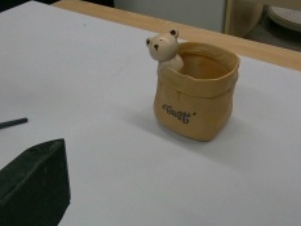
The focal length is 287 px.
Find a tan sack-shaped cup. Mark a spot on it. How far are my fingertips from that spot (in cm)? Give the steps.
Where the fingertips would meet: pixel (186, 150), depth ≈ 11.2 cm
Tan sack-shaped cup: pixel (195, 101), depth ≈ 26.4 cm
Forward = object depth - fingertip depth = 26.4 - 11.2 = 15.2 cm
Right of the fingertips ≈ 2.0 cm
Down from the fingertips ≈ -3.6 cm
Total distance = sqrt(forward^2 + right^2 + down^2) = sqrt(15.2^2 + 2.0^2 + (-3.6)^2) = 15.7 cm
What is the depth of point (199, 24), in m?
1.58
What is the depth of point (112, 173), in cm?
27.1
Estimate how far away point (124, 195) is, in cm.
25.4
